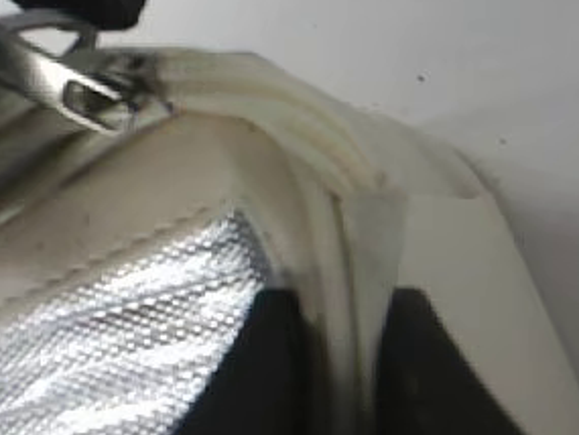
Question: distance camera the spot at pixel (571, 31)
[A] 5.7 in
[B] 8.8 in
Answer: B

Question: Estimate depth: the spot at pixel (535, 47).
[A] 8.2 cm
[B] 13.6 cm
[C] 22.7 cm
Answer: C

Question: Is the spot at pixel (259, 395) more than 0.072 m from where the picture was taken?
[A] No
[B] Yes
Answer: B

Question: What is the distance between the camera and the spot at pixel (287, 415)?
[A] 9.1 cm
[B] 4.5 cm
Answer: A

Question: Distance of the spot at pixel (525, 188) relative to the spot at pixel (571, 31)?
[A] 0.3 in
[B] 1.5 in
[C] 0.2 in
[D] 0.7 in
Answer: B

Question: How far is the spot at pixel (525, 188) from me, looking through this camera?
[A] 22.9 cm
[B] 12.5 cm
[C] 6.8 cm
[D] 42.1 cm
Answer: A

